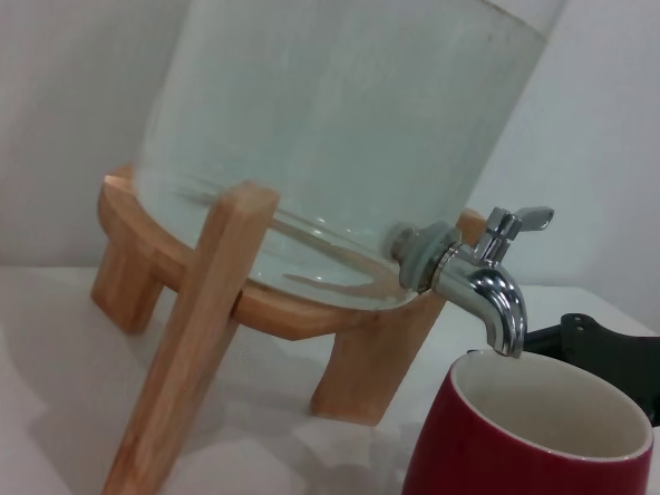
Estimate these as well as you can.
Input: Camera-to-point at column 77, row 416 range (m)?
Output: 0.305
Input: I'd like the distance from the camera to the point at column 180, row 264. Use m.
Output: 0.245
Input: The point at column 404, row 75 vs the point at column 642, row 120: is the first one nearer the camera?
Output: Yes
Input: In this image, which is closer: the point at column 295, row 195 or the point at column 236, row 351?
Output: point at column 295, row 195
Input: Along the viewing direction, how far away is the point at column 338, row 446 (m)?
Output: 0.363
